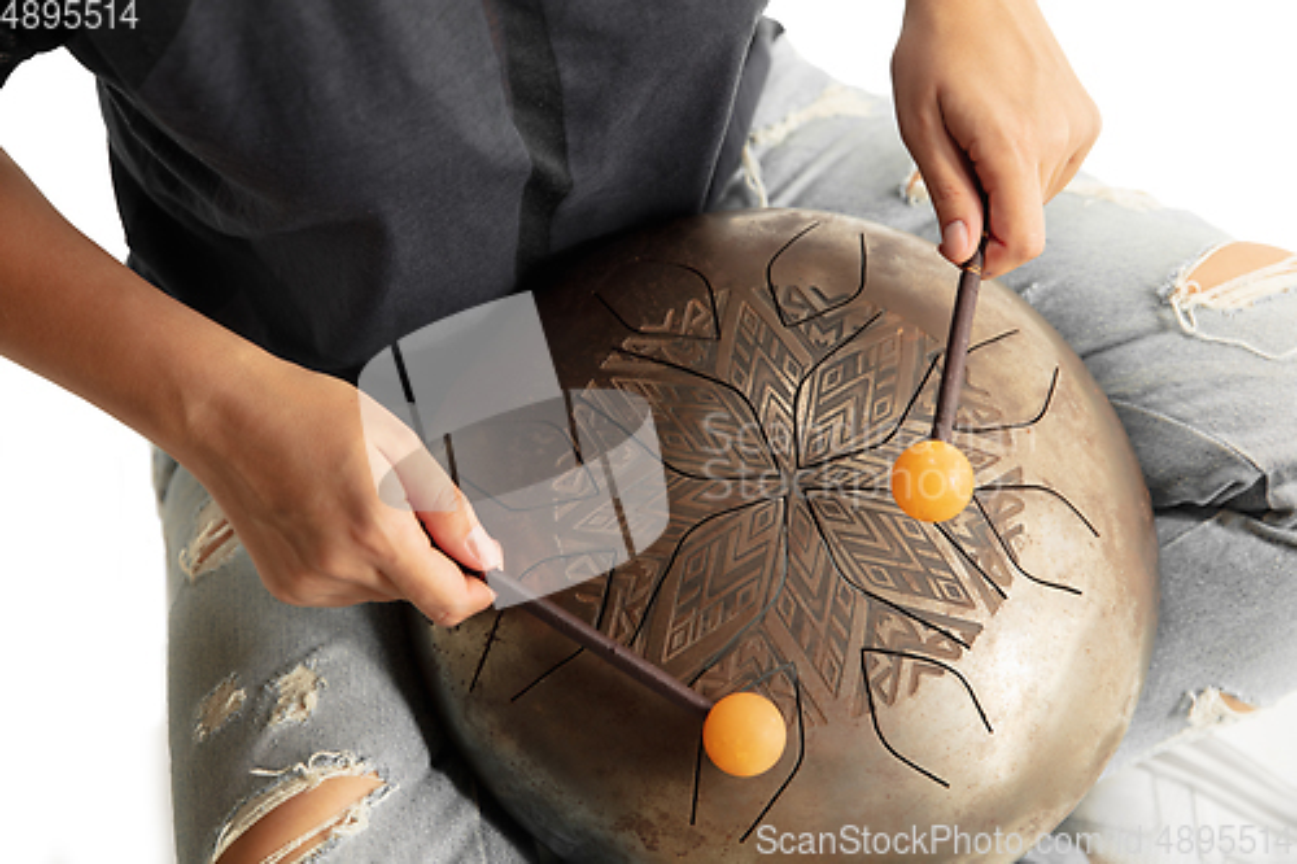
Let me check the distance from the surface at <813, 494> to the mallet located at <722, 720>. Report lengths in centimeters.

around 10.8 cm

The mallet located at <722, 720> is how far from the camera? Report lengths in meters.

around 0.485 m

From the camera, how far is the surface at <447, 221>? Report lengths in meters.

around 0.589 m

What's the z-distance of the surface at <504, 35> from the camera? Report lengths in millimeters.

around 544 mm

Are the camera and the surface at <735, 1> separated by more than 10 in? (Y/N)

Y

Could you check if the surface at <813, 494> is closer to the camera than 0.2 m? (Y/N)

N

